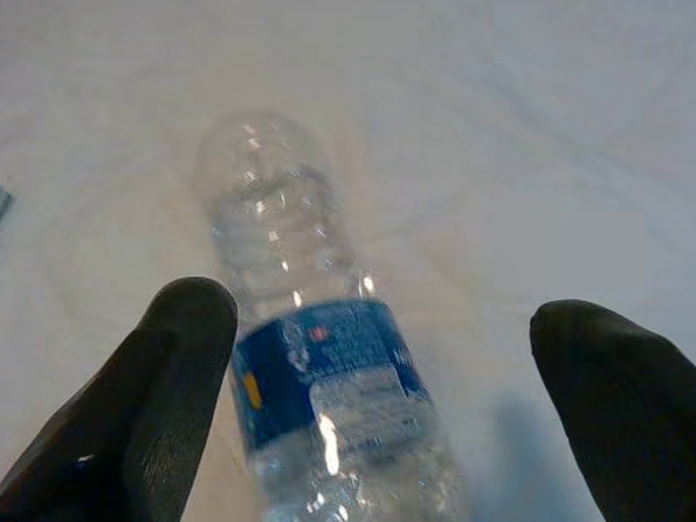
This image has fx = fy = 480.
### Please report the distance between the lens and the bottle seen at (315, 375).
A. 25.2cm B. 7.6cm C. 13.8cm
C

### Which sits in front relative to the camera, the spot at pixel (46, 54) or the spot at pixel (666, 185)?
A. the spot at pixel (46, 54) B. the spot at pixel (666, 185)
B

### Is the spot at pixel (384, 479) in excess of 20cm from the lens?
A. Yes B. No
B

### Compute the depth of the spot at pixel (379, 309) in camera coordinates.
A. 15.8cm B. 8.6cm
A

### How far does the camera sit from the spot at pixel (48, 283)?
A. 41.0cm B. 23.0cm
B

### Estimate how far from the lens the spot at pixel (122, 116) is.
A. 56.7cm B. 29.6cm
B

